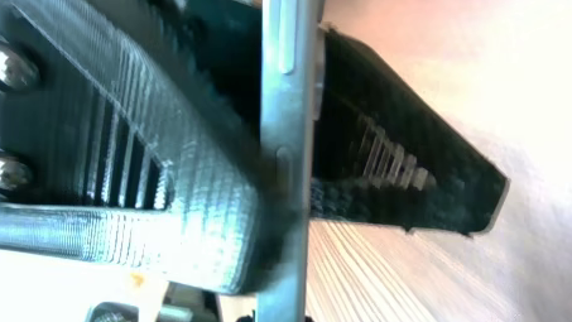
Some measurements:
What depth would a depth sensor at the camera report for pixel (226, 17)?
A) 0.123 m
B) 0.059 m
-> A
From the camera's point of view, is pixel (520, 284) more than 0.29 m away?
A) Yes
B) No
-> B
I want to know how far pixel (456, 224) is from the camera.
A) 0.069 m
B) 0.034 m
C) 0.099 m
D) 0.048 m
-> C
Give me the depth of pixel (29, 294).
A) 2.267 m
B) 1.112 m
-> A
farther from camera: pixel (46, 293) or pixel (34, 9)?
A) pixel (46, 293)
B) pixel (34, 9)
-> A
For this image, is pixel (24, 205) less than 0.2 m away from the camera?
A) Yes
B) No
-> A
